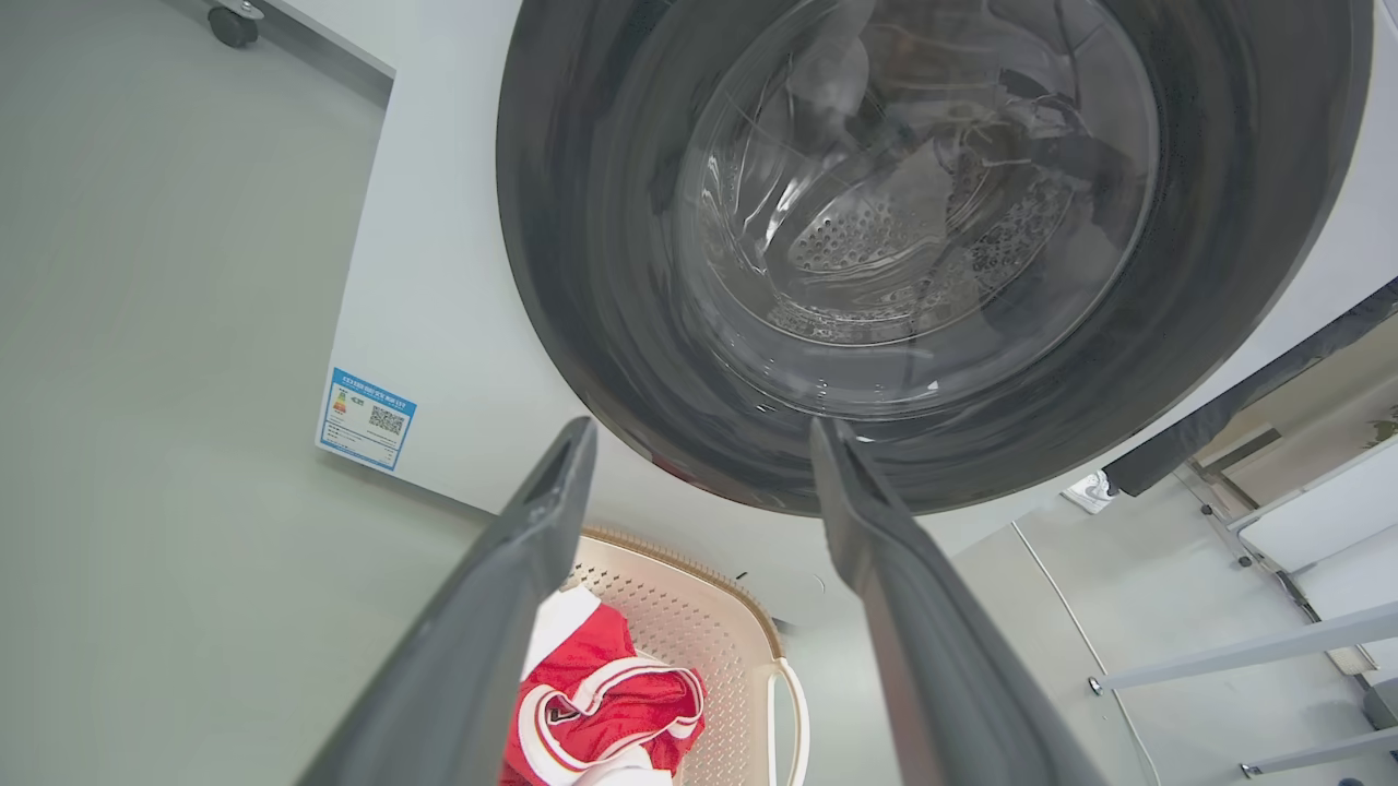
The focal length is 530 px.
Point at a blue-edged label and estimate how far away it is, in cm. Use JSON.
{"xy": [366, 424], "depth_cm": 47.3}
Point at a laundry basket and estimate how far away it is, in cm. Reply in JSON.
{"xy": [701, 626], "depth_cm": 52.1}
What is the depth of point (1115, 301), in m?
0.36
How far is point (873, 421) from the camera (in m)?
0.45
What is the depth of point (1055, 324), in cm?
39.1
